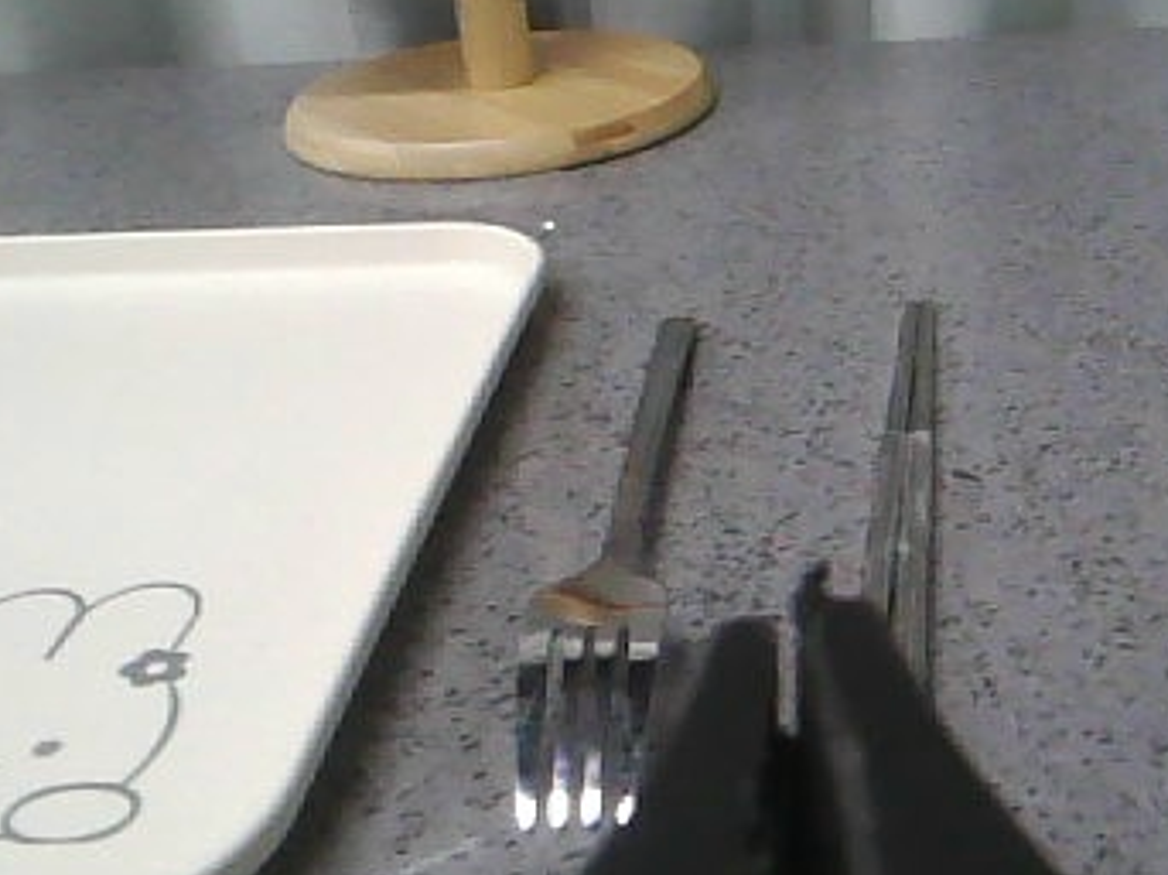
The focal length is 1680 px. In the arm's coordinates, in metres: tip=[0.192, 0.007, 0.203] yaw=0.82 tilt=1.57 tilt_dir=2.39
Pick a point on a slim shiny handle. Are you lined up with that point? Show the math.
Slim shiny handle: at (677, 333)
Spot straight below the gripper: below the picture
Offset right in the picture ≈ -0.035 m
Offset up in the picture ≈ 0.287 m
Picture right, in the arm's axes = (cos(yaw), sin(yaw)) = (cos(0.82), sin(0.82)) = (0.682, 0.731)
Picture up, in the arm's axes = (-sin(yaw), cos(yaw)) = (-0.731, 0.682)
Move = offset right × picture right + offset up × picture up = -0.035 × (0.682, 0.731) + 0.287 × (-0.731, 0.682) = (-0.234, 0.170) m
Target = tip + move = (0.192, 0.007) + (-0.234, 0.170) = (-0.042, 0.177) m
Distance to move = √((-0.234)² + 0.170²) = 0.289 m
Lined up (within 0.02 m)? 0.289 ≥ 0.02, so no
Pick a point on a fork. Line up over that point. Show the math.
Fork: at (592, 630)
Spot straight below the gripper: below the picture
Offset right in the picture ≈ -0.040 m
Offset up in the picture ≈ 0.141 m
Picture right, in the arm's axes = (cos(yaw), sin(yaw)) = (cos(0.82), sin(0.82)) = (0.682, 0.731)
Picture up, in the arm's axes = (-sin(yaw), cos(yaw)) = (-0.731, 0.682)
Move = offset right × picture right + offset up × picture up = -0.040 × (0.682, 0.731) + 0.141 × (-0.731, 0.682) = (-0.130, 0.067) m
Target = tip + move = (0.192, 0.007) + (-0.130, 0.067) = (0.062, 0.074) m
Distance to move = √((-0.130)² + 0.067²) = 0.146 m
Already lined up (within 0.02 m)? 0.146 ≥ 0.02, so no
